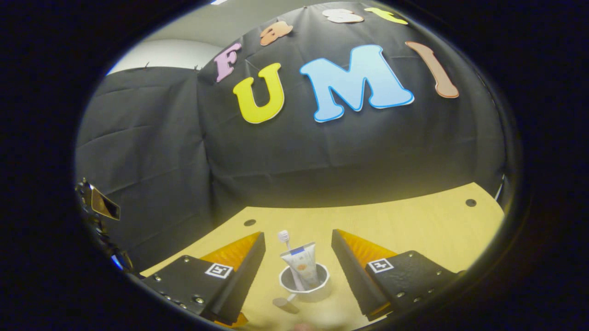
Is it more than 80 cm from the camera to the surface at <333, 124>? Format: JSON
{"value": false}
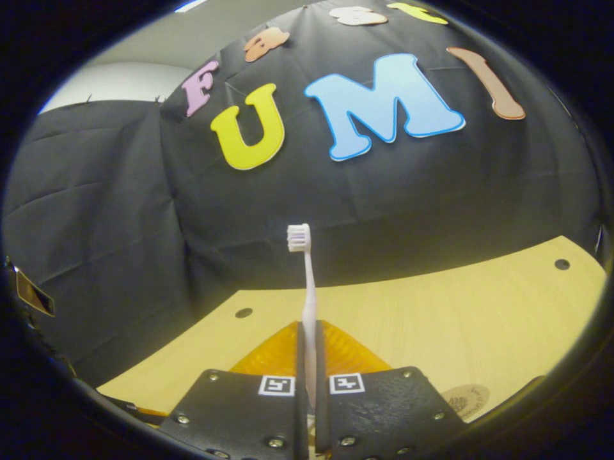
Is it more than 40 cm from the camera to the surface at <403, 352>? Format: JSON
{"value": false}
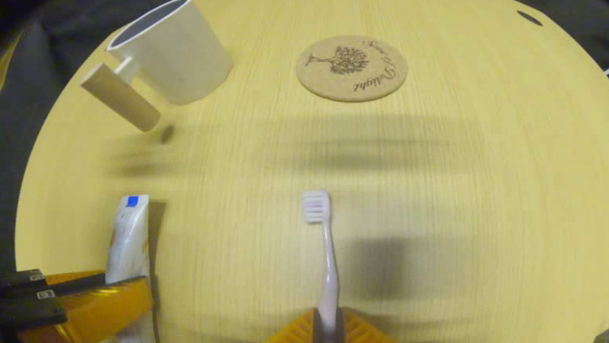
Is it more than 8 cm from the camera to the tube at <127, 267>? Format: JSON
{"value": true}
